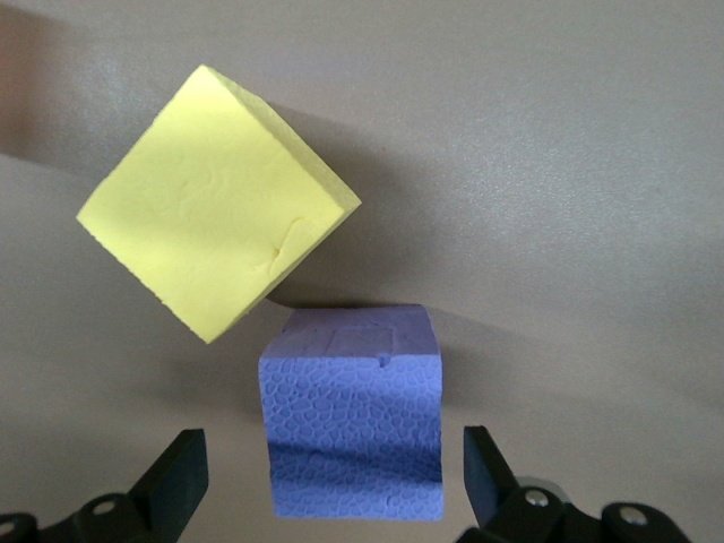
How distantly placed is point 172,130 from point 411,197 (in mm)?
96

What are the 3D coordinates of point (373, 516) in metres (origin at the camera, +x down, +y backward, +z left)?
(0.081, -0.145, -0.003)

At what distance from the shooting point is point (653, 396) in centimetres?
19.5

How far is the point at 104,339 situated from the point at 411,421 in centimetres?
15.5

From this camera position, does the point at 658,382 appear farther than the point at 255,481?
No

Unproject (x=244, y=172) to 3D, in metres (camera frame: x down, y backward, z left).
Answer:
(-0.029, -0.128, 0.035)

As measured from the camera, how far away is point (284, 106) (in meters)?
0.181

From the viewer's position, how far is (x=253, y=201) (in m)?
0.129

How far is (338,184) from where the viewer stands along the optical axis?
164 mm

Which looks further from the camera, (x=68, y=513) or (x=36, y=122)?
(x=68, y=513)

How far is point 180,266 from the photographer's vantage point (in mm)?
134

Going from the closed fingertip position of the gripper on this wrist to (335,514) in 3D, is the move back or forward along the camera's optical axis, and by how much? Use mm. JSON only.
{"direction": "back", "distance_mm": 18}

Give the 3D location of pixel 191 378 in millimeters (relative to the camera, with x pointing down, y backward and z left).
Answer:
(50, -208, 82)

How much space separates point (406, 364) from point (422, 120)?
0.101m

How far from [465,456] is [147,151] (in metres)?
0.138

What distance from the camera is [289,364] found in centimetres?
13.7

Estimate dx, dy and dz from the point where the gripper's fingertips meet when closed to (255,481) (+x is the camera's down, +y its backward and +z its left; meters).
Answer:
(0.044, -0.053, 0.044)

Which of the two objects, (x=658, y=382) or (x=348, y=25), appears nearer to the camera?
(x=348, y=25)

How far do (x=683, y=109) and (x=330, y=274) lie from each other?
0.157 meters

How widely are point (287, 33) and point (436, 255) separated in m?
0.109

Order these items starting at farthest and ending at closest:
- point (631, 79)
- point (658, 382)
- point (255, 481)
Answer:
point (255, 481) > point (658, 382) > point (631, 79)

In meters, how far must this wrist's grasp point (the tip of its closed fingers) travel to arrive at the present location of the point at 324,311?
0.051

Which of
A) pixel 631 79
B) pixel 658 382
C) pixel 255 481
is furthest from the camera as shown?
pixel 255 481

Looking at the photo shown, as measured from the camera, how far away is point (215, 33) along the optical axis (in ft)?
0.581

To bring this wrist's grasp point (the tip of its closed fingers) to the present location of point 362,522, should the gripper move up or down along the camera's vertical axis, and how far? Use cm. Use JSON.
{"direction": "down", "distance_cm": 6.5}

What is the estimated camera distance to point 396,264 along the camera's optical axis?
0.191 metres

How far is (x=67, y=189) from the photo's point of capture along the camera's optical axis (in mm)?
194
